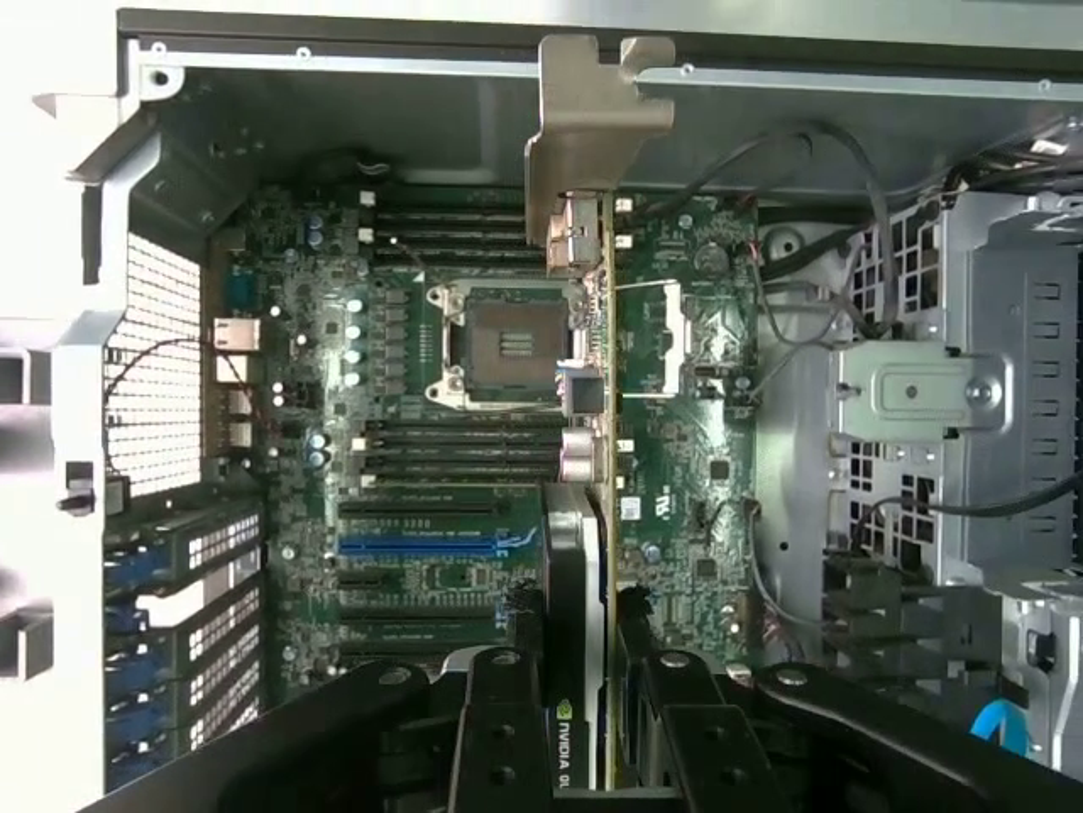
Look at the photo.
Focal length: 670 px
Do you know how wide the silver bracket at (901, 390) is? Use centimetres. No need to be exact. 5 cm.
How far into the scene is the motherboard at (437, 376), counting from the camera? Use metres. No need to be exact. 0.39 m.
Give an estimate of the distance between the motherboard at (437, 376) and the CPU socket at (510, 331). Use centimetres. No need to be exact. 5 cm.
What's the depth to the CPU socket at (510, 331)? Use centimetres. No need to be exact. 39 cm.
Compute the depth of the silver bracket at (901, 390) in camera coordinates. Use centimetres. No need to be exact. 32 cm.
